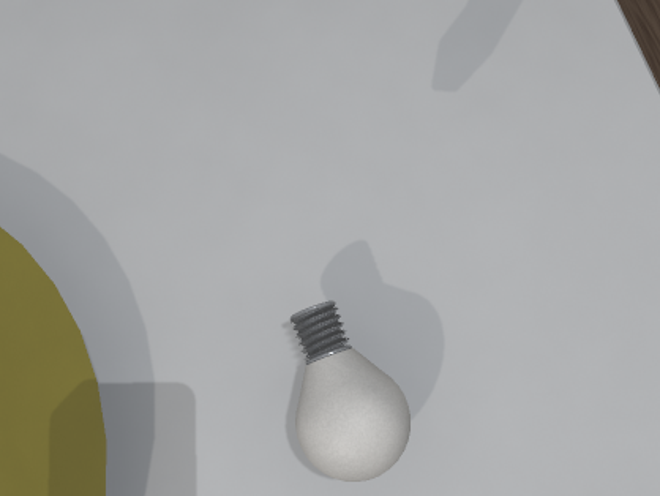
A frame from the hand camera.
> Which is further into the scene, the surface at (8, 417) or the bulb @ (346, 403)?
The surface at (8, 417) is deeper.
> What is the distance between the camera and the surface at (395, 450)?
Around 22.2 cm.
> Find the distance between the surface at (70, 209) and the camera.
Roughly 27.5 cm.
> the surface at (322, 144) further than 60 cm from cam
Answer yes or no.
no
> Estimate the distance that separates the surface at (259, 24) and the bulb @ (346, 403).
~15.3 cm
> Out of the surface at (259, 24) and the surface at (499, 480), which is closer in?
The nearer one is the surface at (499, 480).
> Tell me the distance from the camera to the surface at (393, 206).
It's about 26.4 cm away.
